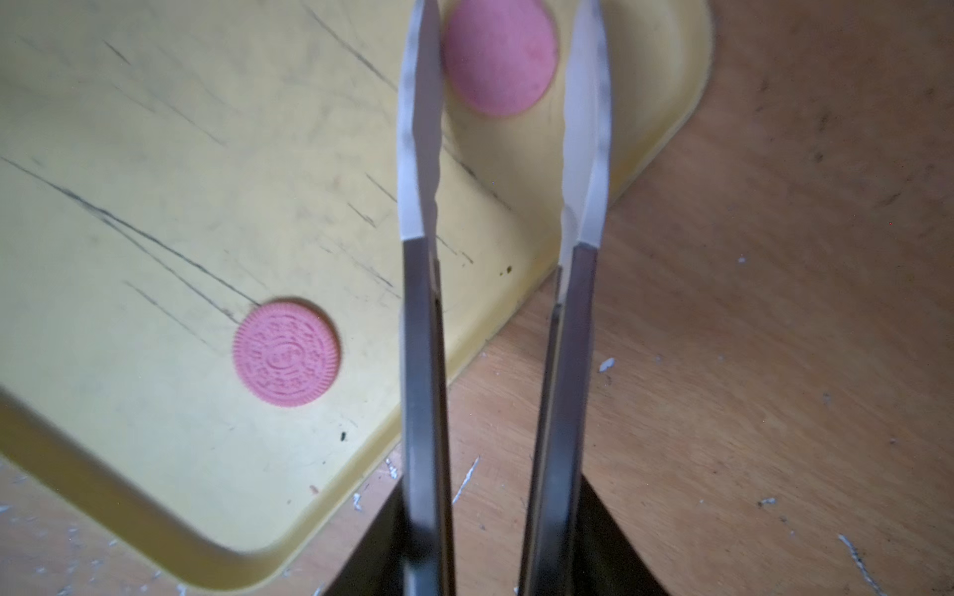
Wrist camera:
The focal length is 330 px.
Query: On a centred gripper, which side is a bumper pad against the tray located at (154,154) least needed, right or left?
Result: Right
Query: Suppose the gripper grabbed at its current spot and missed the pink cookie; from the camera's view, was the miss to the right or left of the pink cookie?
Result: Right
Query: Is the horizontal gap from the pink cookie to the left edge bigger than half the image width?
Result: No
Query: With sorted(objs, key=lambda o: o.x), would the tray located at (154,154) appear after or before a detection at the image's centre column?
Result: Before
